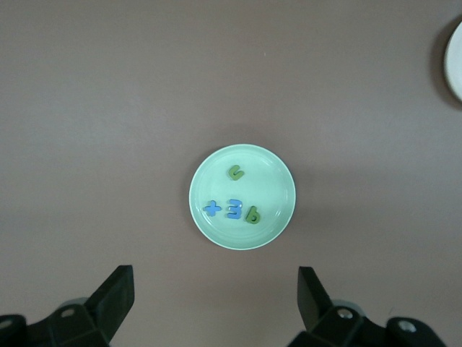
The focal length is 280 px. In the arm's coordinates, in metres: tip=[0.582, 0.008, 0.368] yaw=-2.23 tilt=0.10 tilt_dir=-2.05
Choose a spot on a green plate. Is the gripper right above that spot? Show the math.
Green plate: pixel (242, 187)
Going straight down, the gripper lands at: (209, 195)
Gap right in the image ≈ 0.064 m
Gap up in the image ≈ 0.014 m
Image right, in the arm's axes = (cos(yaw), sin(yaw)) = (cos(-2.23), sin(-2.23)) = (-0.612, -0.790)
Image up, in the arm's axes = (-sin(yaw), cos(yaw)) = (0.790, -0.612)
Move = gap right × image right + gap up × image up = 0.064 × (-0.612, -0.790) + 0.014 × (0.790, -0.612) = (-0.028, -0.059) m
New position = tip + move = (0.582, 0.008) + (-0.028, -0.059) = (0.554, -0.051) m
Length of the move = √((-0.028)² + (-0.059)²) = 0.065 m
Lined up (within 0.02 m)? 0.065 ≥ 0.02, so no
